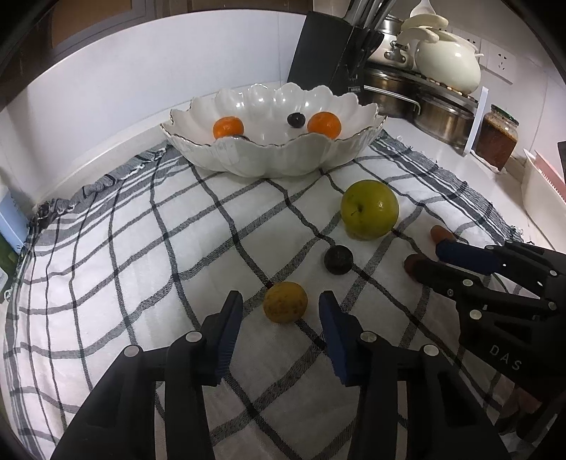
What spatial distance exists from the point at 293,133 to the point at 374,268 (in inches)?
9.41

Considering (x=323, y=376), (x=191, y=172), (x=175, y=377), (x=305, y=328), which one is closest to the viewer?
(x=175, y=377)

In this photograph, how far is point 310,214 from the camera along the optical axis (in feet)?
0.64

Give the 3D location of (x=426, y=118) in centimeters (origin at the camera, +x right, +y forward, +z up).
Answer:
(32.7, 34.8, 27.5)

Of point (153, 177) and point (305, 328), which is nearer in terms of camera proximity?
point (305, 328)

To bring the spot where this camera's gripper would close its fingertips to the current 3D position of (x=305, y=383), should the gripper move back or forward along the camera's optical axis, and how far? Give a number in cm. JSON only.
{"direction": "back", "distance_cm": 2.4}

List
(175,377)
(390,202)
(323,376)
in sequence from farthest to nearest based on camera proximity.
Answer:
(390,202)
(323,376)
(175,377)

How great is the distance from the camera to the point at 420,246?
167 millimetres

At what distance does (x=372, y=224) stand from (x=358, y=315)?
0.217 feet

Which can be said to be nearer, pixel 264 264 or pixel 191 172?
pixel 264 264

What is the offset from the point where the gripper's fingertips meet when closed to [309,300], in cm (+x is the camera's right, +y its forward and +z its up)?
(1.9, 1.1, -0.6)

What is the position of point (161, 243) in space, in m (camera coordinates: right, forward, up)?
(-0.109, 0.178, -0.002)

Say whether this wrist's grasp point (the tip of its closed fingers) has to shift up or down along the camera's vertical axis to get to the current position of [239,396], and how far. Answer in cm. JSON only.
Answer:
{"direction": "down", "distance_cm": 5.6}

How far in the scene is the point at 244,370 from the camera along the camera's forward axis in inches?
4.41

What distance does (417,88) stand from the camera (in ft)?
1.08

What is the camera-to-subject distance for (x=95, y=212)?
21.5cm

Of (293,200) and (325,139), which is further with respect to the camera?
(293,200)

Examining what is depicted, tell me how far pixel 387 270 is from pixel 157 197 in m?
0.25

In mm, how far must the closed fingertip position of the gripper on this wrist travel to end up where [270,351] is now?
35

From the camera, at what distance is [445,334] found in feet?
0.38

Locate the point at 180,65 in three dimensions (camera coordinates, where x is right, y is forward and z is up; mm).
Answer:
(-177, 259, 308)

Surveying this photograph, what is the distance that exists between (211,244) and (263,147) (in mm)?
90

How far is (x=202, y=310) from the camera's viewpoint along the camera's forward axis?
13.8cm

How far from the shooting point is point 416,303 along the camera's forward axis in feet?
0.44

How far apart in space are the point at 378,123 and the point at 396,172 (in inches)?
2.88

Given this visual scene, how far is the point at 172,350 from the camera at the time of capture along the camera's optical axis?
0.06m
